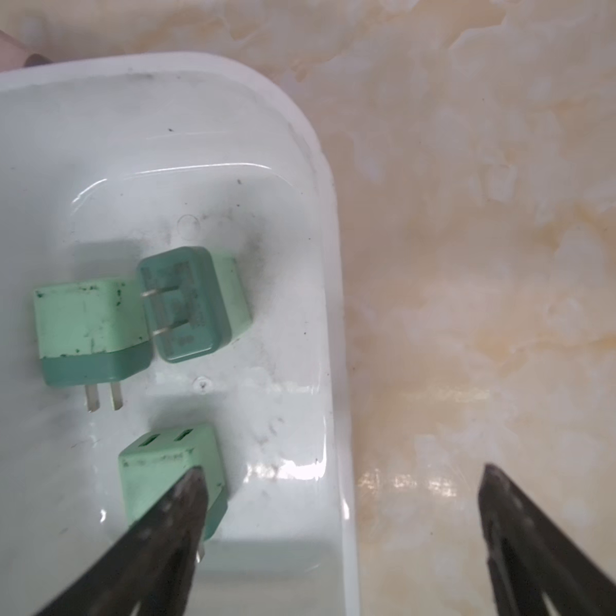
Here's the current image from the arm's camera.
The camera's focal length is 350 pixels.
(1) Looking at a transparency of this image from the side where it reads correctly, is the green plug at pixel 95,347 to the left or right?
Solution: left
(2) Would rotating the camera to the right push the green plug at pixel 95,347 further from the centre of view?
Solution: yes
